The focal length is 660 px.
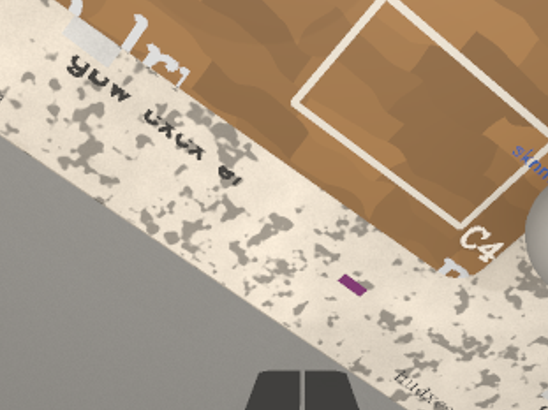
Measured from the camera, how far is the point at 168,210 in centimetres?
23.1

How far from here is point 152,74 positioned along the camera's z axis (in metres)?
0.206

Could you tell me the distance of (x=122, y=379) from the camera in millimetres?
1515

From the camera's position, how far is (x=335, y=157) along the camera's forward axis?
0.706ft

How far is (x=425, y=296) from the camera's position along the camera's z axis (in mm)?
243

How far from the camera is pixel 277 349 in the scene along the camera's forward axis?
56.80 inches
